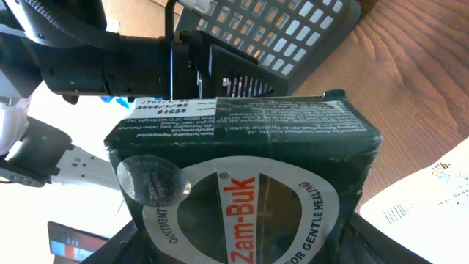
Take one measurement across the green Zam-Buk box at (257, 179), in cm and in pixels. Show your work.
Physical size ≈ 6.5 cm
Edges: (120, 185), (367, 175)
Size in the image = sqrt((367 - 120)^2 + (185 - 175)^2) = 247 px
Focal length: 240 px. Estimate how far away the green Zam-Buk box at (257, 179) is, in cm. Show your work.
Depth = focal length * physical size / size in the image = 240 * 6.5 / 247 = 6.3 cm
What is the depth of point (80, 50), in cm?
19.2
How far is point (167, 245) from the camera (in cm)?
7.6
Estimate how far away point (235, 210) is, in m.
0.068
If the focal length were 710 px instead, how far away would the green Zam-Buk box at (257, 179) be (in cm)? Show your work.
Depth = focal length * physical size / size in the image = 710 * 6.5 / 247 = 18.7 cm
